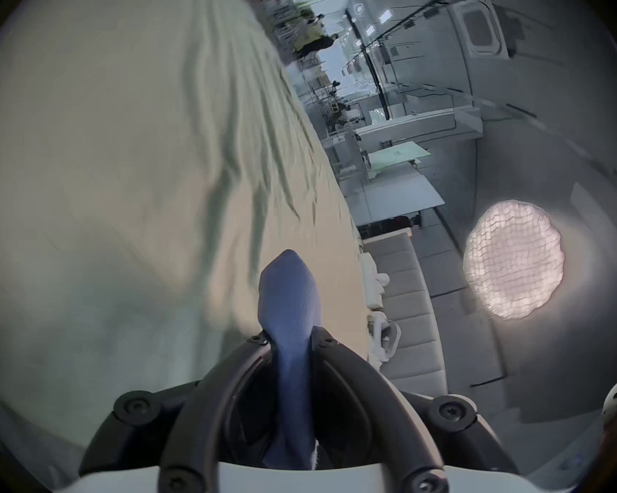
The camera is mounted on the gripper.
Prompt: Say the depth of the point at column 347, row 141. (Unit: cm)
Response: Around 292.8 cm

Prompt: Depth-wise, which is further back, the point at column 208, row 352 or the point at column 190, row 127?
Response: The point at column 190, row 127

Prompt: What depth does the camera see the point at column 409, row 138 at? (Unit: cm)
Response: Around 517.3 cm

